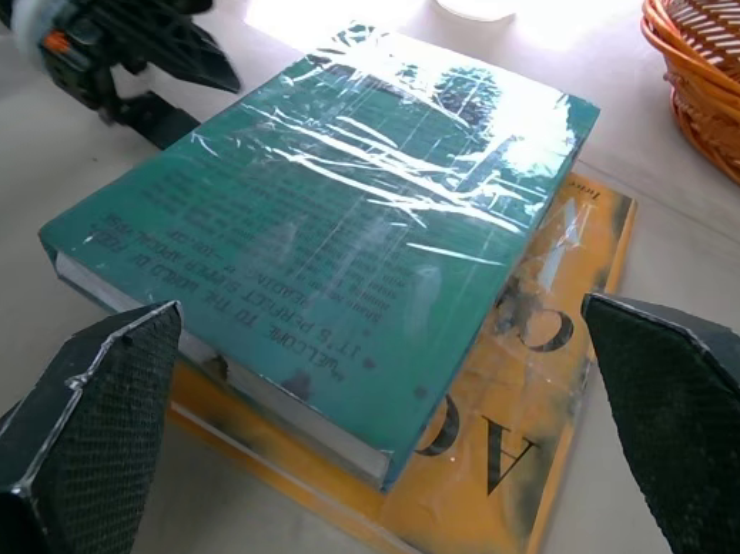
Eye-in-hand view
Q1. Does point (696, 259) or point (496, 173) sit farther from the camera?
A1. point (696, 259)

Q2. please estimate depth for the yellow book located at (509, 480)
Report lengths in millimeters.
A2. 215

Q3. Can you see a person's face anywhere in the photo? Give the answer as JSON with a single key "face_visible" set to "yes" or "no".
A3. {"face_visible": "no"}

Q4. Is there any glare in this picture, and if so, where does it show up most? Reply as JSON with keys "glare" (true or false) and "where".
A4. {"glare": true, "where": "on the shiny cover towards the top of the photo, and on the pale surface behind it"}

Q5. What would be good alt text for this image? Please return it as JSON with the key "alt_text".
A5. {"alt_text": "A green book with a shiny, creased cover lies on top of a yellow-orange book on a pale surface, with dark gripper fingers on either side and part of a wicker basket in the top right corner."}

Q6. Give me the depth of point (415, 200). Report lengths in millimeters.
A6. 234

